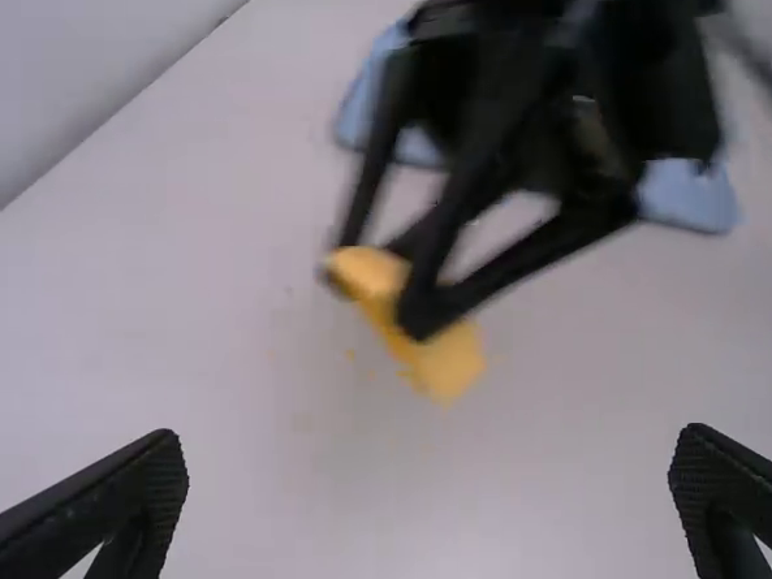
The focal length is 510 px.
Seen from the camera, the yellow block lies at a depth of 0.15m.
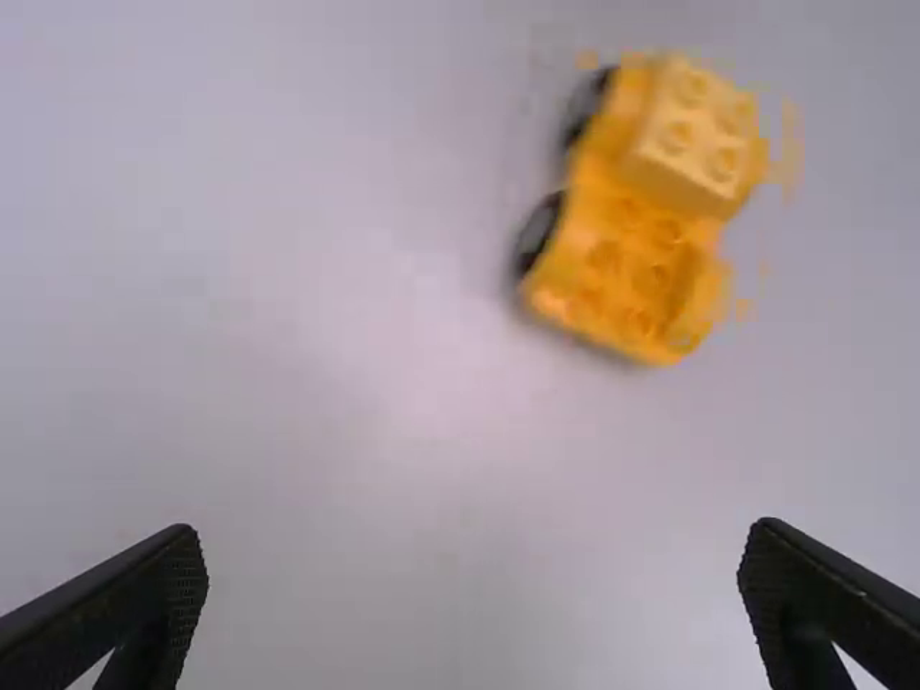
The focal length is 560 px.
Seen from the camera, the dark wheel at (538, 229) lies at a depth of 0.16m.
